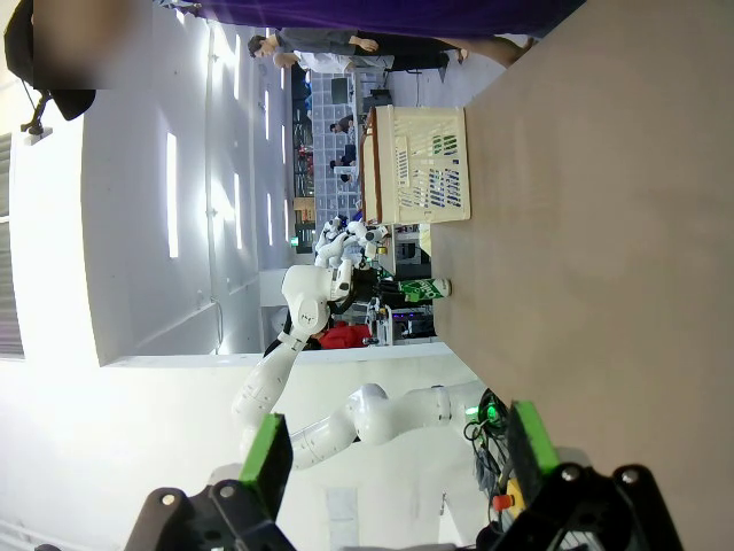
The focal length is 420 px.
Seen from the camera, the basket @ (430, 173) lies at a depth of 0.805m.
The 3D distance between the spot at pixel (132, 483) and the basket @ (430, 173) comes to 1.759m.
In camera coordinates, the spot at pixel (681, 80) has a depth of 0.235m.
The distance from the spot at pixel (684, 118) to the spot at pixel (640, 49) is 0.086m.
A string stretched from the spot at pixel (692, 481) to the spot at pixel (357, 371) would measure 1.320m.
